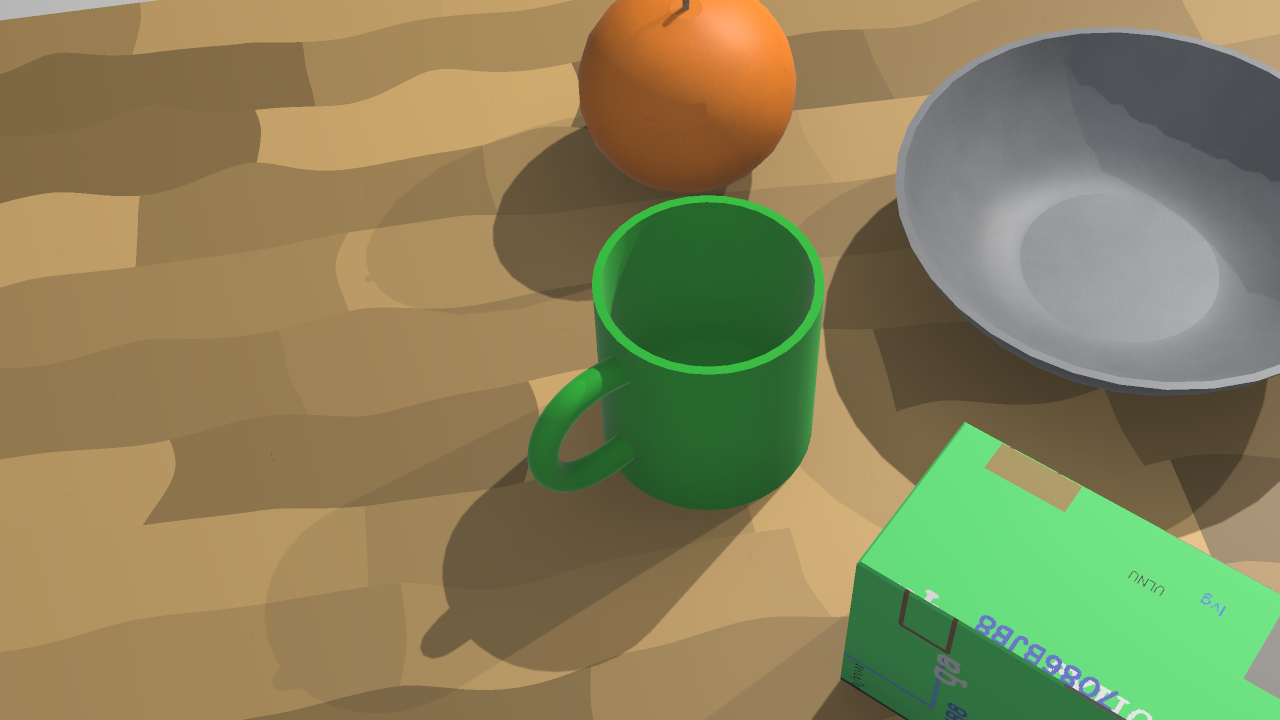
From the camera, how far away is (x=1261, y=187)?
63.9cm

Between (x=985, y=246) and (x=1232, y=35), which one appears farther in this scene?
(x=1232, y=35)

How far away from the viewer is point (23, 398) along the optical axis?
0.615 meters

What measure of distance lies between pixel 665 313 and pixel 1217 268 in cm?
20.5

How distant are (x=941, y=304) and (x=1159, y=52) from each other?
0.131 metres

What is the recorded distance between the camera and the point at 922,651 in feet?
1.619

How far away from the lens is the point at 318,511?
0.583m

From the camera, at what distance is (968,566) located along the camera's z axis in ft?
1.575

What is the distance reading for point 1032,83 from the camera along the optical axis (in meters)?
0.655

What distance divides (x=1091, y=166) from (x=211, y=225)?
33.8cm

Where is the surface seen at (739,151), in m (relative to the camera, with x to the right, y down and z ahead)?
(0.036, -0.075, 0.624)

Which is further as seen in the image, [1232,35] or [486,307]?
[1232,35]

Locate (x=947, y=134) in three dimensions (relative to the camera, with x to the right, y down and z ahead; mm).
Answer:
(114, -83, 639)

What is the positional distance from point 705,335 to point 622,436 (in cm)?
6.5

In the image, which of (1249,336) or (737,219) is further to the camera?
(1249,336)

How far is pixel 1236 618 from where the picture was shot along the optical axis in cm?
46.8

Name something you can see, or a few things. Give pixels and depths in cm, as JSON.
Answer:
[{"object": "bowl", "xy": [1106, 207], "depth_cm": 65.0}]

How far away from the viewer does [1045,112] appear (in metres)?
0.658
